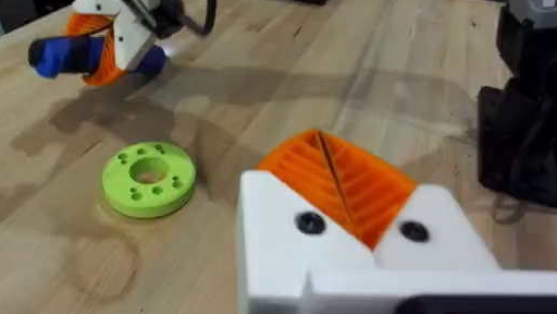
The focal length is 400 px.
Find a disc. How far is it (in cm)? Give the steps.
Position in the image: (150, 171)
Endpoints: (102, 179), (194, 179)
Size in the image = 194 − 102 = 92 px
Actual size ≈ 8.5 cm
Depth = focal length × actual size ÷ size in the image = 400 × 8.5 ÷ 92 = 37.0 cm
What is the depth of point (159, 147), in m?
0.406
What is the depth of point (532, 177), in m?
0.401
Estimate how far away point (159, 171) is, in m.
0.395
